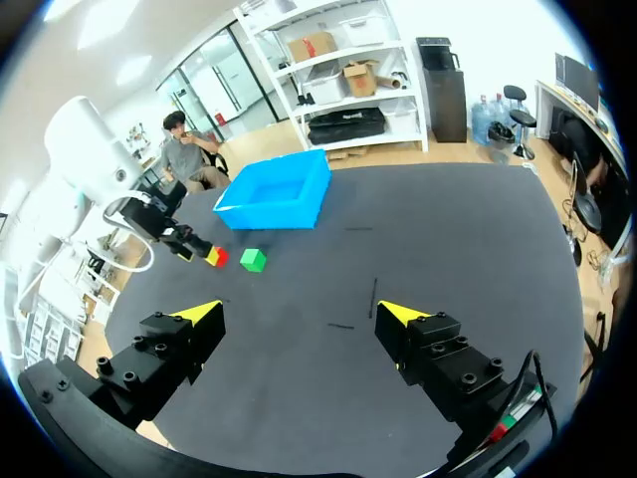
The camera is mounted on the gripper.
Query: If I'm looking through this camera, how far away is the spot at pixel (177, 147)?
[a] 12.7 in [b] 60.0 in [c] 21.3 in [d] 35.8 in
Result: b
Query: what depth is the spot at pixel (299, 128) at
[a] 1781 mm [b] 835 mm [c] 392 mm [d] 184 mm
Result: a
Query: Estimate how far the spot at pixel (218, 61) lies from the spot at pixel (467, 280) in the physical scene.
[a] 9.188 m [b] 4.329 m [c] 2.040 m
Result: b
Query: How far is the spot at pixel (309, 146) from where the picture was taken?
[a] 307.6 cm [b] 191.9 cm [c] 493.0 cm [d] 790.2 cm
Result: b
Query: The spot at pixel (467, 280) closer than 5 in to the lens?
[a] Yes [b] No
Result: b
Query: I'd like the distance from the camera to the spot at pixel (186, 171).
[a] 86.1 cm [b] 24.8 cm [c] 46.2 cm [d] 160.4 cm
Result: d
